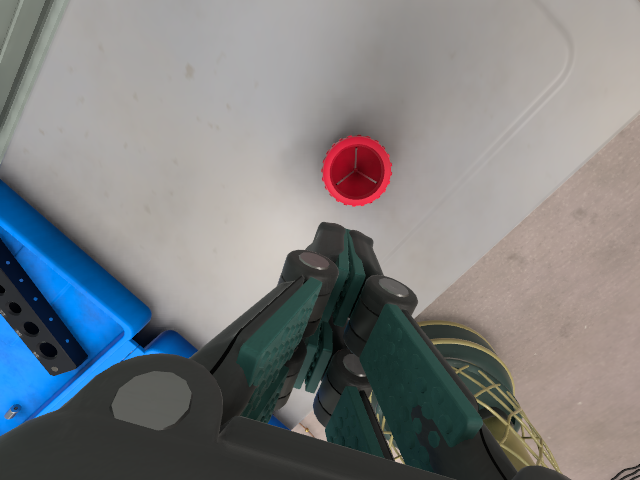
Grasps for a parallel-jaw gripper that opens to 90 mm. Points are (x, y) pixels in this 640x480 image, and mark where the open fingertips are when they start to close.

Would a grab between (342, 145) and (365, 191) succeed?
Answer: No

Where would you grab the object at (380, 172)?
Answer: [[317, 191], [393, 141]]

